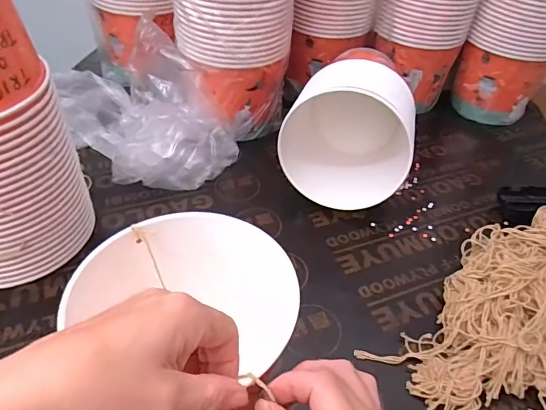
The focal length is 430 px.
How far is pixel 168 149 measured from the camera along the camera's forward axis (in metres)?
0.553

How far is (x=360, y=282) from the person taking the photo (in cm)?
49.9

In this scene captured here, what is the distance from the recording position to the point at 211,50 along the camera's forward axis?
0.582 meters

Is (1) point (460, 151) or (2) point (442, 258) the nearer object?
(2) point (442, 258)

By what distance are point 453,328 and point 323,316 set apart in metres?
0.134

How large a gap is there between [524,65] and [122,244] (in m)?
0.703

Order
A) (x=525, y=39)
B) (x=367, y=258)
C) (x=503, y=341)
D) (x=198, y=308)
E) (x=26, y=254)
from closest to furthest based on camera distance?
(x=198, y=308), (x=503, y=341), (x=26, y=254), (x=367, y=258), (x=525, y=39)

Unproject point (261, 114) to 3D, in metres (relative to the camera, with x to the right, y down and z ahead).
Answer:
(-0.018, -0.144, 0.685)

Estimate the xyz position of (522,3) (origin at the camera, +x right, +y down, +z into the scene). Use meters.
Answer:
(0.400, -0.322, 0.664)

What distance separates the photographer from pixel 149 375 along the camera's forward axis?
0.213 m

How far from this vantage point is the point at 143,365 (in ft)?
0.700

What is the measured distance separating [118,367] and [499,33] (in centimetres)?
75.8

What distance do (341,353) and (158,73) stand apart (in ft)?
1.584

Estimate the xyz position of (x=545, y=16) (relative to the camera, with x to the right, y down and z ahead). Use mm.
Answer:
(432, -298, 656)

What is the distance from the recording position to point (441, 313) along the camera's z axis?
459mm

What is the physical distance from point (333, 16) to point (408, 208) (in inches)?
13.56

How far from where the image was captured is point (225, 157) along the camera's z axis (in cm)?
60.3

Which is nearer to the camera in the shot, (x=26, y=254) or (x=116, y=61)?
(x=26, y=254)

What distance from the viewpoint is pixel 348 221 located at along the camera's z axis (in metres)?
0.575

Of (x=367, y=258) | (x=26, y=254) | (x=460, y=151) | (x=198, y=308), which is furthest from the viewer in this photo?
(x=460, y=151)

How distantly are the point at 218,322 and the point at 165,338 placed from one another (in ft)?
0.119

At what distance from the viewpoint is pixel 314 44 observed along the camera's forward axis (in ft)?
2.417

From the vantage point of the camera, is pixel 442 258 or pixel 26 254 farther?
pixel 442 258
